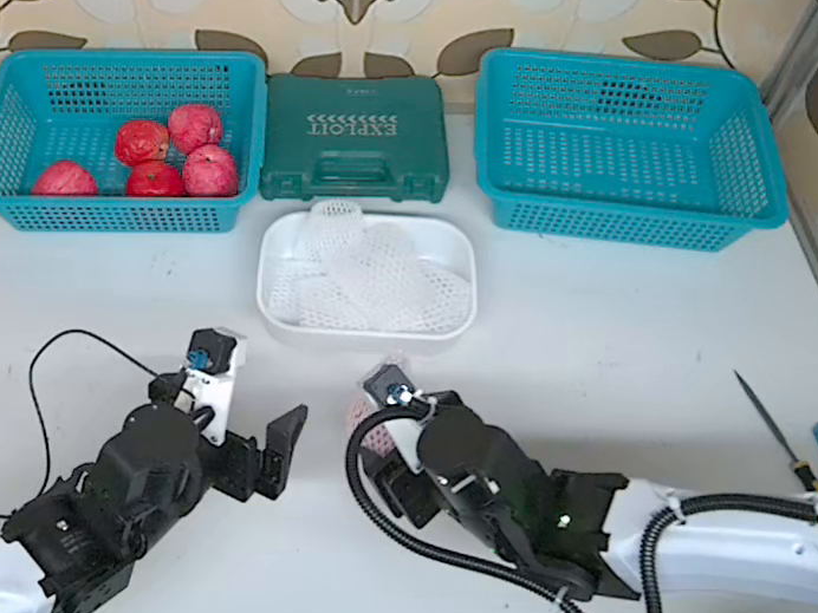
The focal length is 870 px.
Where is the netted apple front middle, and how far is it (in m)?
(140, 142), 1.117 m
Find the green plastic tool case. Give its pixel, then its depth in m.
(325, 137), 1.134 m
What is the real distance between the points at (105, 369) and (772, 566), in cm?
47.5
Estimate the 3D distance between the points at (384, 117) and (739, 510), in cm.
70.1
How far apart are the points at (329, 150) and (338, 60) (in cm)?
16.2
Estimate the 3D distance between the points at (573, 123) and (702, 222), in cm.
24.5
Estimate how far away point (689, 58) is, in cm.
119.3
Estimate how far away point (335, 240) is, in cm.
101.0
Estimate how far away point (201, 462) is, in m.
0.711
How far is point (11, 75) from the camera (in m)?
1.142
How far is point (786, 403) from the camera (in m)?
0.945
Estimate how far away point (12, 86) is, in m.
1.141
